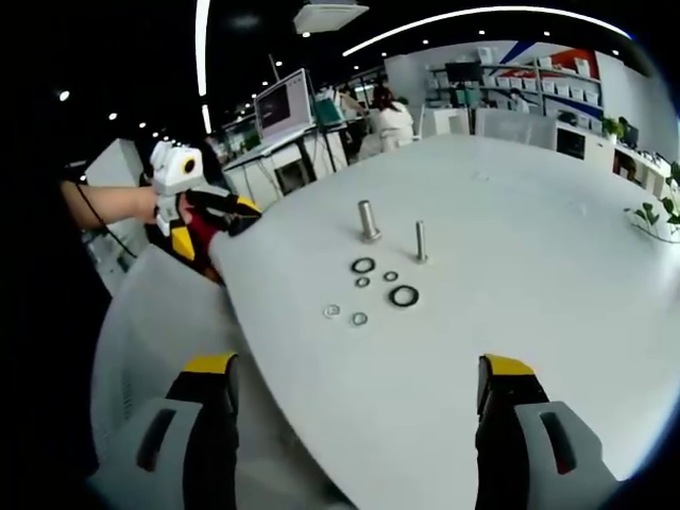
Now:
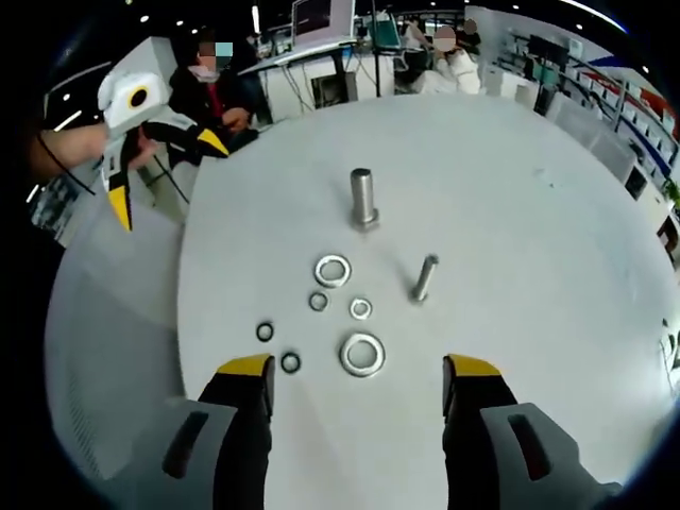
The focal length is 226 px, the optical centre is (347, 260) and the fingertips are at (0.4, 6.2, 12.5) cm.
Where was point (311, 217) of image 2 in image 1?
[333, 243]
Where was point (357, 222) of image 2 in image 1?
[367, 238]
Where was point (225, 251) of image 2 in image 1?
[276, 281]
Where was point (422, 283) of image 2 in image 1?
[420, 243]
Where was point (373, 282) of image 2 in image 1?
[392, 262]
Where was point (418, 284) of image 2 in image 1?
[418, 249]
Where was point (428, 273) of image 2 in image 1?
[420, 232]
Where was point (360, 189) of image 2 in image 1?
[365, 213]
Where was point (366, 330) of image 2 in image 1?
[400, 285]
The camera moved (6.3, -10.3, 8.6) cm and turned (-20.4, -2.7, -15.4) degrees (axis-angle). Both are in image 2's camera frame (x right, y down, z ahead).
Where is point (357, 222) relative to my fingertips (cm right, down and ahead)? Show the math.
Match in image 1: (367, 238)
Lens distortion: small
Without the rotation = (367, 238) rotated by (20.4, 2.7, 15.4) degrees = (398, 159)
Parallax in y = 159 - 222 = -63 px
Pixels from centre = 159 - 260 = -101 px
Depth = (focal length * move down - pixels from centre * move ahead) / parallax = (226 * (-10.3) - (-101) * 8.6) / (-63) = (-2327.8 - (-868.6)) / (-63) = -1459.2 / (-63) = 23.2 cm
Right of the camera = (x - centre x) * depth / focal length = (357 - 347) * 23.2 / 226 = 1.0 cm
Down from the camera = (y - centre y) * depth / focal length = (222 - 260) * 23.2 / 226 = -3.9 cm
From the fingertips = (right, down, depth) - fingertips = (1.0, -3.9, 23.2) - (0.4, 6.2, 12.5) = (0.6, -10.1, 10.7) cm
Would closing now pinch that exact spot? no
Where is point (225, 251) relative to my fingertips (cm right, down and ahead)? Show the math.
Match in image 1: (276, 281)
Lens distortion: small
Without the rotation = (276, 281) rotated by (20.4, 2.7, 15.4) degrees = (293, 181)
Parallax in y = 181 - 251 = -70 px
Pixels from centre = 181 - 260 = -79 px
Depth = (focal length * move down - pixels from centre * move ahead) / parallax = (226 * (-10.3) - (-79) * 8.6) / (-70) = (-2327.8 - (-679.4)) / (-70) = -1648.4 / (-70) = 23.5 cm
Right of the camera: about -14.1 cm
Down from the camera: about -1.1 cm
From the fingertips = (right, down, depth) - fingertips = (-14.1, -1.1, 23.5) - (0.4, 6.2, 12.5) = (-14.5, -7.3, 11.0) cm
Would closing now pinch that exact spot? no
